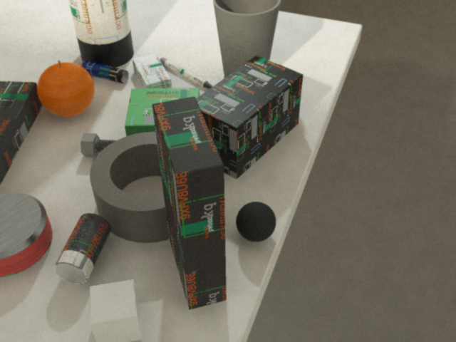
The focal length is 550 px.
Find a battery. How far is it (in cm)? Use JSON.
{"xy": [106, 72], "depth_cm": 74.8}
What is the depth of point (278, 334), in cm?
140.6
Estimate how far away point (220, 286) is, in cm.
48.8
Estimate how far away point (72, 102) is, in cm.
66.7
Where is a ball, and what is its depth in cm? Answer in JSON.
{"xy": [256, 221], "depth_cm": 52.9}
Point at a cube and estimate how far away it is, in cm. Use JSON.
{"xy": [115, 312], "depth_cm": 45.6}
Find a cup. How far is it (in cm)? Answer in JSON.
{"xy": [245, 30], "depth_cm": 67.6}
